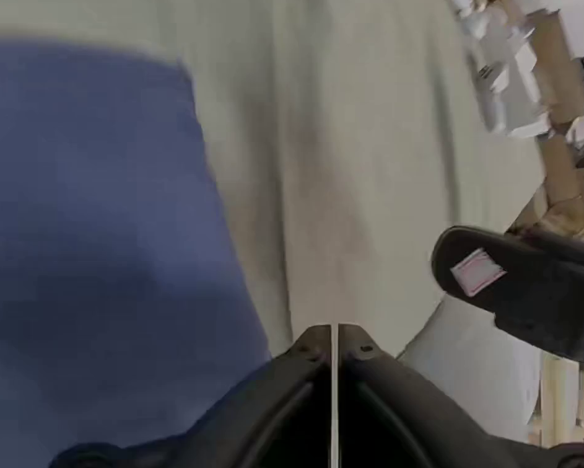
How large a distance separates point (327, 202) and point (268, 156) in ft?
0.155

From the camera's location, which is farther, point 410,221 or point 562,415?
point 562,415

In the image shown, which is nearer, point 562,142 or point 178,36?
point 178,36

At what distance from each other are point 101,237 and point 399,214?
204 mm

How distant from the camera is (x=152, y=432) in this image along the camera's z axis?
119 millimetres

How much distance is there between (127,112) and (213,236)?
0.211 ft

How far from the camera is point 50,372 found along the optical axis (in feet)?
0.328

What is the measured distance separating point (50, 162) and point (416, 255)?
0.805ft

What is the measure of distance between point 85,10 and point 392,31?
27.9 centimetres

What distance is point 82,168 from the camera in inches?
4.68

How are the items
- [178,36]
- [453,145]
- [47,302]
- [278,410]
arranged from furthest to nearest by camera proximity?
1. [453,145]
2. [178,36]
3. [47,302]
4. [278,410]

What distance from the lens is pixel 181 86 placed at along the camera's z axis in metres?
0.148

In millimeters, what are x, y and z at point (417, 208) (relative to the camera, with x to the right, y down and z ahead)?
(102, -19, 274)

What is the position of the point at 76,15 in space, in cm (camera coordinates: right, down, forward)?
(-9.6, -8.7, 11.3)

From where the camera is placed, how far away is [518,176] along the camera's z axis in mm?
552

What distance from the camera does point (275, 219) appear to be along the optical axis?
0.582 feet

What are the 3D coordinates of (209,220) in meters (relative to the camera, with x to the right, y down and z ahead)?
(-0.036, -0.005, 0.153)

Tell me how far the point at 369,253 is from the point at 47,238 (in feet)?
0.592

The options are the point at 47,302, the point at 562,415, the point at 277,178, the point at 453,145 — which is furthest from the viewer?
the point at 562,415

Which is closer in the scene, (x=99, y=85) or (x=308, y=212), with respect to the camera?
(x=99, y=85)

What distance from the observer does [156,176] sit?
0.139m

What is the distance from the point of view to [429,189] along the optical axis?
293 mm

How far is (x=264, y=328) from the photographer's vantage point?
16.5 centimetres
